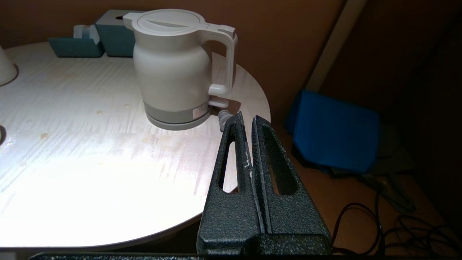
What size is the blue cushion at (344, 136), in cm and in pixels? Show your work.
True span: about 30.9 cm
Edge pixels: (287, 120), (377, 146)
Apparent span = sqrt((377 - 287)^2 + (146 - 120)^2) = 94 px
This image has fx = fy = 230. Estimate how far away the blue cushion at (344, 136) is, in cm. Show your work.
Depth = focal length * true span / apparent span = 230 * 30.9 / 94 = 75.6 cm
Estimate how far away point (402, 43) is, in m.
0.69
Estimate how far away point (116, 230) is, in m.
0.32
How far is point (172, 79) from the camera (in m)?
0.38
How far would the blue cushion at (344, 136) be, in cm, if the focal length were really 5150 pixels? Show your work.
Depth = focal length * true span / apparent span = 5150 * 30.9 / 94 = 1692.9 cm
